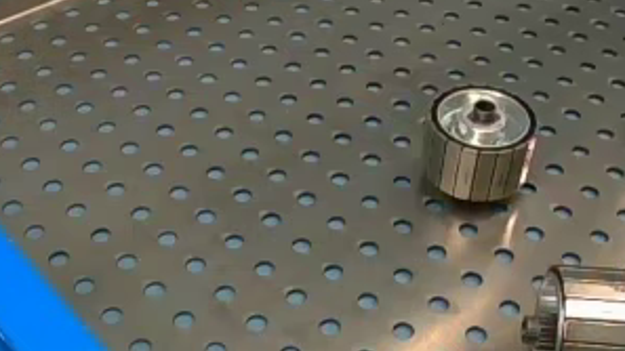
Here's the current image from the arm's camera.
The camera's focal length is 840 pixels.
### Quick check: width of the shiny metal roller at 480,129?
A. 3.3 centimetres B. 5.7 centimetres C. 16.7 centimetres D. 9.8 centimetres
A. 3.3 centimetres

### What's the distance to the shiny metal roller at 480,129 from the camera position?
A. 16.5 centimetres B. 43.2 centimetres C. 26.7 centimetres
C. 26.7 centimetres

